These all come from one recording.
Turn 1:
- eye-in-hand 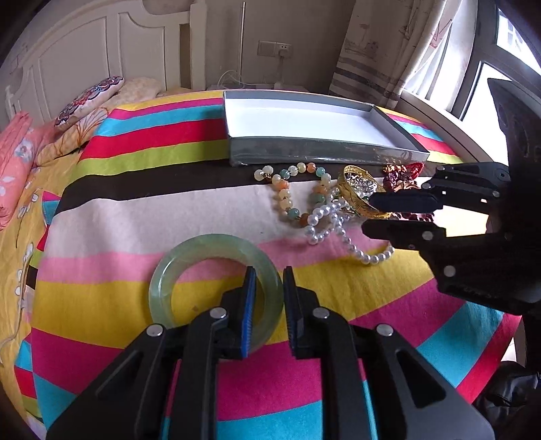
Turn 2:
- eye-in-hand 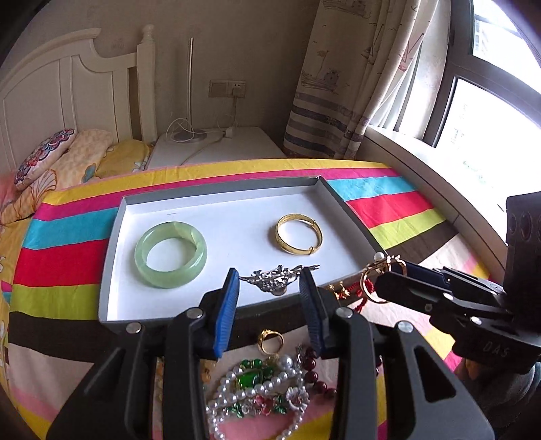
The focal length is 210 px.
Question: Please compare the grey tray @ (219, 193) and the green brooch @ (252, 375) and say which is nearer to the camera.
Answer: Of the grey tray @ (219, 193) and the green brooch @ (252, 375), nearest the camera position is the green brooch.

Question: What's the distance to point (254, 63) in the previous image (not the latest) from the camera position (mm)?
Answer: The distance between the lens and point (254, 63) in the previous image (not the latest) is 831 millimeters.

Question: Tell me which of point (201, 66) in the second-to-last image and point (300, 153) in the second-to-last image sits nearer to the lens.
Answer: From the camera's viewpoint, the closer of point (201, 66) in the second-to-last image and point (300, 153) in the second-to-last image is point (300, 153) in the second-to-last image.

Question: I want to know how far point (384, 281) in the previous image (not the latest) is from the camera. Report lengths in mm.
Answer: Point (384, 281) in the previous image (not the latest) has a depth from the camera of 138 millimeters.

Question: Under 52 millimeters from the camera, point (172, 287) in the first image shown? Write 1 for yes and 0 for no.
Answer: 0

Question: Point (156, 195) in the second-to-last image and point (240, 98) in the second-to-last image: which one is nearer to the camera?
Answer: Looking at point (156, 195) in the second-to-last image and point (240, 98) in the second-to-last image, the camera sits closer to point (156, 195) in the second-to-last image.

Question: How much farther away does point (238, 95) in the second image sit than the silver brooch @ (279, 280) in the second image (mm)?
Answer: Relative to the camera, point (238, 95) in the second image is deeper than the silver brooch @ (279, 280) in the second image by 726 millimeters.

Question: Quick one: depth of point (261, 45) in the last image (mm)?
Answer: Along the camera's viewing axis, point (261, 45) in the last image is 710 millimeters out.

